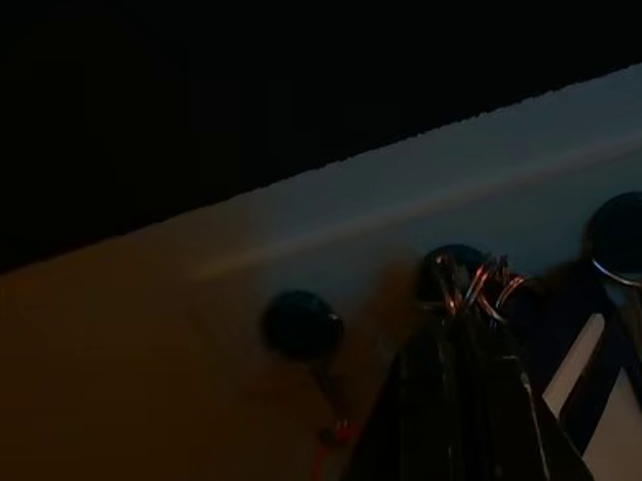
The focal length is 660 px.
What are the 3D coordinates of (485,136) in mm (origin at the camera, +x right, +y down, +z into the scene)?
(37, -23, 147)

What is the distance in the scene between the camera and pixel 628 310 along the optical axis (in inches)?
5.99

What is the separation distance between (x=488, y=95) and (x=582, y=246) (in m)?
0.042

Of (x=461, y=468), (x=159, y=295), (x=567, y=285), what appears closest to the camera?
(x=461, y=468)

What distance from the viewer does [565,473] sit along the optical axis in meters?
0.071

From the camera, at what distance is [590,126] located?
14.2 cm

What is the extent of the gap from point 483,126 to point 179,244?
79 millimetres

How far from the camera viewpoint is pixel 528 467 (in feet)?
0.232

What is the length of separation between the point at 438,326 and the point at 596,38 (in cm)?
7.7

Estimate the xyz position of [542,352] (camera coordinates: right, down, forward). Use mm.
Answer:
(41, 21, 118)

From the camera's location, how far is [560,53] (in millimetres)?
138

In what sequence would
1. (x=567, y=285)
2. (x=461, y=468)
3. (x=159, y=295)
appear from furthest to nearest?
(x=159, y=295)
(x=567, y=285)
(x=461, y=468)

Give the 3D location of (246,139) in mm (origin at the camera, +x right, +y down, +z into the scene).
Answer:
(-17, -23, 157)

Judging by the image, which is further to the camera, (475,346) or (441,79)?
(441,79)

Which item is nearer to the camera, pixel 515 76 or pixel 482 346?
pixel 482 346

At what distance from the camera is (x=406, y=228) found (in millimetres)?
157

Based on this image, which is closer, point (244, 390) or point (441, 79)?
point (441, 79)

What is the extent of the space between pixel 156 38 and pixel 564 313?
0.106m

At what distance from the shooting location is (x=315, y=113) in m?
0.152

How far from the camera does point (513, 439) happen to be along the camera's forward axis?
0.242 ft

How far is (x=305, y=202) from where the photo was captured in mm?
160
